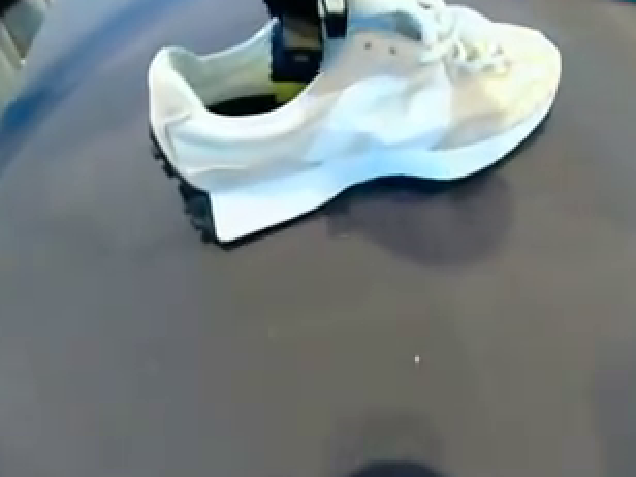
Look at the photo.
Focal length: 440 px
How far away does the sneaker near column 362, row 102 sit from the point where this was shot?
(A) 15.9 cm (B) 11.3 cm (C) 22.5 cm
C
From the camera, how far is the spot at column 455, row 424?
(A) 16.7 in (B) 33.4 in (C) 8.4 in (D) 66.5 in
C
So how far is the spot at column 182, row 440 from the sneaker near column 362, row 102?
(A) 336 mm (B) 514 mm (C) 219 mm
C
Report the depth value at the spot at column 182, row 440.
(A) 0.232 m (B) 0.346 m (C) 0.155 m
A
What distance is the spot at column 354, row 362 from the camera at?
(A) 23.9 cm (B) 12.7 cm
A
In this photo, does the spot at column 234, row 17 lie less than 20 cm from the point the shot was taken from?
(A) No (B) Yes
A
